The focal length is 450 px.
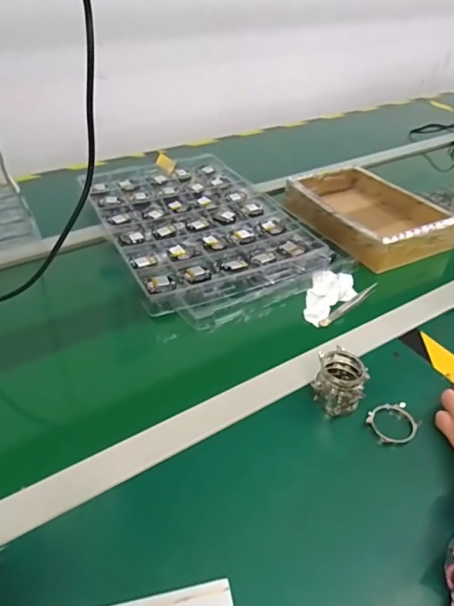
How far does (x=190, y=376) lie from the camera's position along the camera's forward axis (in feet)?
3.517

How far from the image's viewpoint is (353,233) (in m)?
0.730

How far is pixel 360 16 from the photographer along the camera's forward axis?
2.123 m

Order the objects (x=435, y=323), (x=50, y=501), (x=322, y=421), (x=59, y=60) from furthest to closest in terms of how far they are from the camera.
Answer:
(x=59, y=60) > (x=435, y=323) > (x=322, y=421) > (x=50, y=501)

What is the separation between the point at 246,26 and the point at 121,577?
211.2 cm

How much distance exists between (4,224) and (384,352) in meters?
0.671

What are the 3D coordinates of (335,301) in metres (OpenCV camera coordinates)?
(0.154, -0.002, 0.632)

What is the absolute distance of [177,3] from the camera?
5.566 feet

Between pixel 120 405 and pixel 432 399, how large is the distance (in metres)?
0.688

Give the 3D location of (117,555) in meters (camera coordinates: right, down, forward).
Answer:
(-0.093, 0.214, 0.379)

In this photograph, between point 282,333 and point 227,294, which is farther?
point 282,333

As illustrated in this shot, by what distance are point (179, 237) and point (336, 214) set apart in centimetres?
26.9

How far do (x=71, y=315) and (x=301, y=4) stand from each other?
1.854m

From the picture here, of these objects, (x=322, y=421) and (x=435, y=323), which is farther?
(x=435, y=323)

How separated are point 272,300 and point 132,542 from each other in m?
0.370

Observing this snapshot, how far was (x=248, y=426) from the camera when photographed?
46.8 centimetres

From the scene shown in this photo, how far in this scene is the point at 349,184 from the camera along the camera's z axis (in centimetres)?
91.7

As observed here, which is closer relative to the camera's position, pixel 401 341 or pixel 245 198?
pixel 401 341

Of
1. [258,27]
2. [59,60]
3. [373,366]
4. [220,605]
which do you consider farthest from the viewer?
[258,27]

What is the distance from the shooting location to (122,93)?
189.4cm

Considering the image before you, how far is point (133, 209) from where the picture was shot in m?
0.812

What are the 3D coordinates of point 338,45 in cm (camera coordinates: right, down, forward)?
(54.3, -125.1, 217.0)

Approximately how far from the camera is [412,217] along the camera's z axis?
0.834 m
